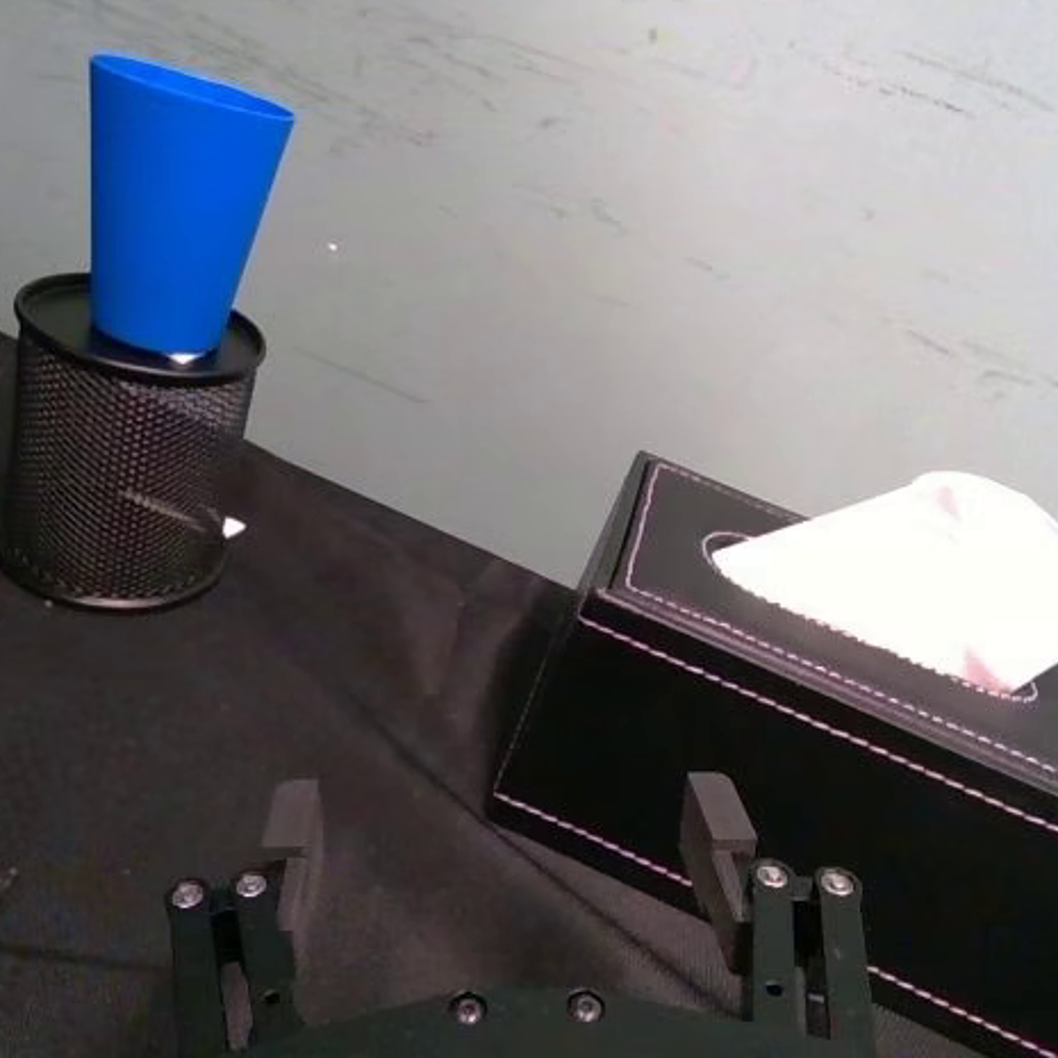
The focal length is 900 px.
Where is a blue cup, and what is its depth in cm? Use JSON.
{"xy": [189, 146], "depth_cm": 26.3}
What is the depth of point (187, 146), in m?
0.263
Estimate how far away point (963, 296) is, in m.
0.575
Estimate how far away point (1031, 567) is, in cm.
29.3
